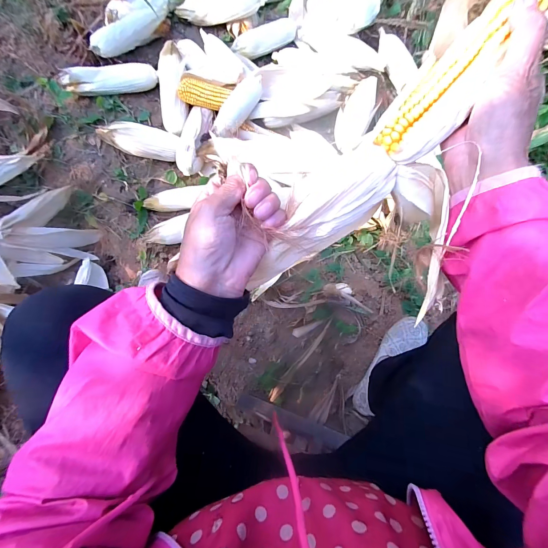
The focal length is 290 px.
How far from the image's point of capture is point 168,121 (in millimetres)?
724

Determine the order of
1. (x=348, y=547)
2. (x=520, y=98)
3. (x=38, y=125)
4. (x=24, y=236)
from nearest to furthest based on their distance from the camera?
(x=348, y=547) < (x=520, y=98) < (x=24, y=236) < (x=38, y=125)

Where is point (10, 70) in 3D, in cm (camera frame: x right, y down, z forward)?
(-69.6, -53.8, 77.0)

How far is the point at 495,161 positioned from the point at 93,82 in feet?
2.832

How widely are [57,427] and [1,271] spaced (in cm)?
49.2

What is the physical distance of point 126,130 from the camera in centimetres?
67.6

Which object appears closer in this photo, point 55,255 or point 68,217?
point 55,255

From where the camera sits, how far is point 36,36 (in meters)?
0.742

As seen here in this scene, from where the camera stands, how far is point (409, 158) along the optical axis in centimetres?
26.6

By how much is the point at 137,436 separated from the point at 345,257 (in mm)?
574

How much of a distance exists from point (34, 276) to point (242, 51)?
2.393 ft

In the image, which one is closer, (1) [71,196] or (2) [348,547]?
(2) [348,547]

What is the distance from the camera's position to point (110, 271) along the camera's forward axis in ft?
2.340

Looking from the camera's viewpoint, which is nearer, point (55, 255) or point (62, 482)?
point (62, 482)

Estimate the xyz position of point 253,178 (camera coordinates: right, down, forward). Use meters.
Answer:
(-0.018, -0.081, 0.249)

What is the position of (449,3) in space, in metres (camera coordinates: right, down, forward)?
(0.142, -0.218, 0.235)

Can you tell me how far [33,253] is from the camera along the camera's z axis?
629 millimetres

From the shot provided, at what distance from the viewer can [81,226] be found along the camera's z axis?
0.704 m

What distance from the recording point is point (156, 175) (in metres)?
0.738

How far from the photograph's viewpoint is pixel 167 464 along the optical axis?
267 millimetres

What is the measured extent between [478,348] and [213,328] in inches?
8.93

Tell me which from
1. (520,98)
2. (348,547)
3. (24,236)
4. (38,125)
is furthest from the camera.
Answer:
(38,125)

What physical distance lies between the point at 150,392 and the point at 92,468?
0.216 feet
